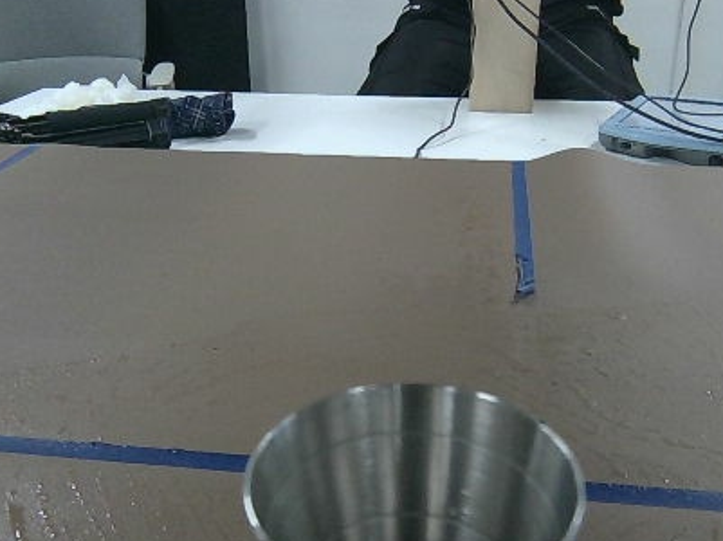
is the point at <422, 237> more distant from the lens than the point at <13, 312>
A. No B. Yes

B.

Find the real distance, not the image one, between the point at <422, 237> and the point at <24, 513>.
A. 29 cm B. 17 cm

A.

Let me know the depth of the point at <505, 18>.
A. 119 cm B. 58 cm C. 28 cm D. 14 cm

A.

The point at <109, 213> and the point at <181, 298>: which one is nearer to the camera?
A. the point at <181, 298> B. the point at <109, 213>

A.

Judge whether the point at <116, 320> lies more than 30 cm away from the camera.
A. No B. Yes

B.

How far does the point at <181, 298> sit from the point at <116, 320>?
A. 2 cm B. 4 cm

B.

